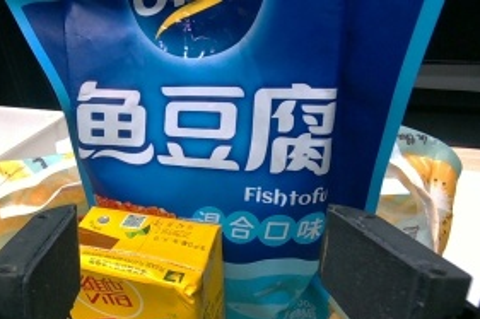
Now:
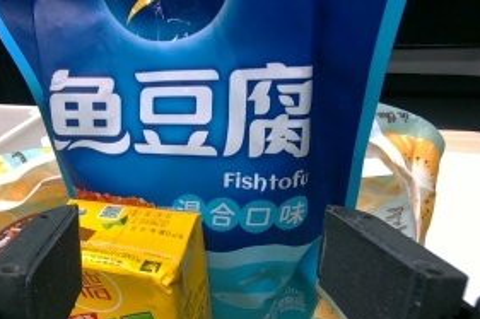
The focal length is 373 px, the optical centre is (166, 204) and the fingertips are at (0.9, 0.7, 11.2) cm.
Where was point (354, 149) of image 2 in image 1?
[374, 168]
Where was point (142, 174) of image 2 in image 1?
[164, 185]
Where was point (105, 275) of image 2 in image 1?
[128, 283]
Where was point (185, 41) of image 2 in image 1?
[212, 59]
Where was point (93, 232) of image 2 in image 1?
[116, 241]
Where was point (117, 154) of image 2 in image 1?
[140, 164]
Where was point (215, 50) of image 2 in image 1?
[242, 69]
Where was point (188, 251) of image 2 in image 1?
[209, 263]
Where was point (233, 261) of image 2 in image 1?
[249, 273]
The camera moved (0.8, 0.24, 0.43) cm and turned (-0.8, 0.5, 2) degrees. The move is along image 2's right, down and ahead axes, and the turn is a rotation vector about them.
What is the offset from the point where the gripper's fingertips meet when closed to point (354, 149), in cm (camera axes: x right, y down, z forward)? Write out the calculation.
Same point in image 1: (374, 168)
Lens distortion: small
Corrected for the turn = (374, 168) rotated by (0.8, -0.5, -2) degrees = (369, 156)
Shift in x = 369 - 354 = 15 px
Pixels from centre = 369 - 166 = 203 px
Depth = (focal length × move right - pixels from centre × move ahead) / shift = (373 × 0.8 - 203 × 0.43) / 15 = (298.4 - 87.29) / 15 = 211.11 / 15 = 14.1 cm
Right of the camera = (x - centre x) × depth / focal length = (354 - 166) × 14.1 / 373 = 7.1 cm
Down from the camera = (y - centre y) × depth / focal length = (149 - 204) × 14.1 / 373 = -2.1 cm
Offset = (right, down, depth) - fingertips = (7.1, -2.1, 14.1) - (0.9, 0.7, 11.2) = (6.2, -2.8, 2.9) cm
Would closing now pinch that exact spot? no
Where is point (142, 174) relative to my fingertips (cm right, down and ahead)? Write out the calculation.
Same point in image 1: (164, 185)
Lens distortion: small
Corrected for the turn = (164, 185) rotated by (0.8, -0.5, -2) degrees = (160, 180)
Shift in x = 160 - 142 = 18 px
Pixels from centre = 160 - 166 = -6 px
Depth = (focal length × move right - pixels from centre × move ahead) / shift = (373 × 0.8 - (-6) × 0.43) / 18 = (298.4 - (-2.58)) / 18 = 300.98 / 18 = 16.7 cm
Right of the camera = (x - centre x) × depth / focal length = (142 - 166) × 16.7 / 373 = -1.1 cm
Down from the camera = (y - centre y) × depth / focal length = (174 - 204) × 16.7 / 373 = -1.3 cm
Offset = (right, down, depth) - fingertips = (-1.1, -1.3, 16.7) - (0.9, 0.7, 11.2) = (-2.0, -2.0, 5.5) cm
Would closing now pinch that exact spot? no
